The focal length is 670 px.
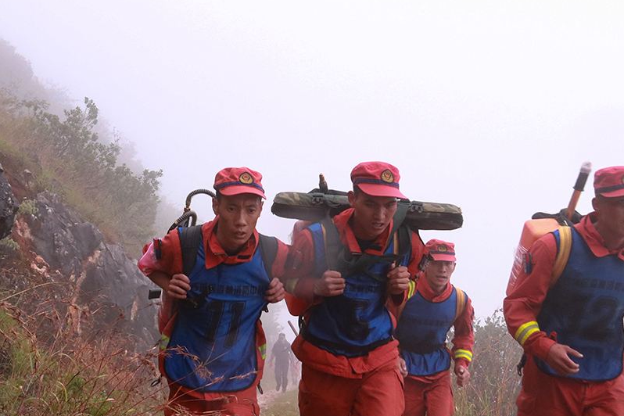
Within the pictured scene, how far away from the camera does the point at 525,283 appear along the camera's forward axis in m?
4.47

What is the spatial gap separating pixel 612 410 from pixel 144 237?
1432 centimetres

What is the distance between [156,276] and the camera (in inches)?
161

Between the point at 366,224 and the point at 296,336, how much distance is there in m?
0.98

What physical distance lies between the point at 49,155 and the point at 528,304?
12898mm

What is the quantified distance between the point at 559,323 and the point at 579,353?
0.69ft

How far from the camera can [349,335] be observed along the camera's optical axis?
13.7 ft

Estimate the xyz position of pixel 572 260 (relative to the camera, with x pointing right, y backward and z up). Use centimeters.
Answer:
(160, -442, -33)

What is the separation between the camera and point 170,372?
158 inches

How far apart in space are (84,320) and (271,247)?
2.52 metres

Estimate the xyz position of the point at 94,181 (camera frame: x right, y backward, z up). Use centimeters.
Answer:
(-535, -1578, 66)

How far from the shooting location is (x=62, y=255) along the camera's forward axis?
9.83 m

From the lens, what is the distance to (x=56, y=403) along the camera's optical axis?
332 cm

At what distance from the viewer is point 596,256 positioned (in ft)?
14.5

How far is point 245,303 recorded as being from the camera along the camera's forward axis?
13.1ft

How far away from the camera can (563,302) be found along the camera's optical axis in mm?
4451

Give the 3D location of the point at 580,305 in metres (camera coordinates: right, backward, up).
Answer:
(1.65, -4.41, -0.61)

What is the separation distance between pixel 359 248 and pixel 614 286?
159 centimetres
